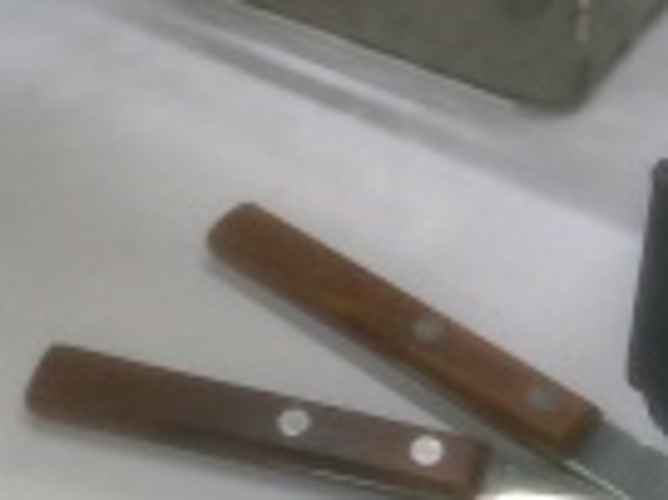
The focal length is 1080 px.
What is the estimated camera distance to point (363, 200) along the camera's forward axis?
0.272 metres

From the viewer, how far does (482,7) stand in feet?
0.882

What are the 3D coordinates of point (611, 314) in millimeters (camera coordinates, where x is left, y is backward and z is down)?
(-58, -240, 13)

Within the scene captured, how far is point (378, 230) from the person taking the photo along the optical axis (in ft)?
0.867

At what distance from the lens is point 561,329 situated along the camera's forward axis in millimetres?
239

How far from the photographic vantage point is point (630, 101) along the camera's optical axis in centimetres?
28.4

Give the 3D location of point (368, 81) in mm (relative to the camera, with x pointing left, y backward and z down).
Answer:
(-9, -303, -48)

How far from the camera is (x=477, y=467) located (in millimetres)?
209

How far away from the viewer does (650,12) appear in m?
0.296

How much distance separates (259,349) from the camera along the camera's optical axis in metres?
0.244

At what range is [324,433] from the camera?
21.6 cm
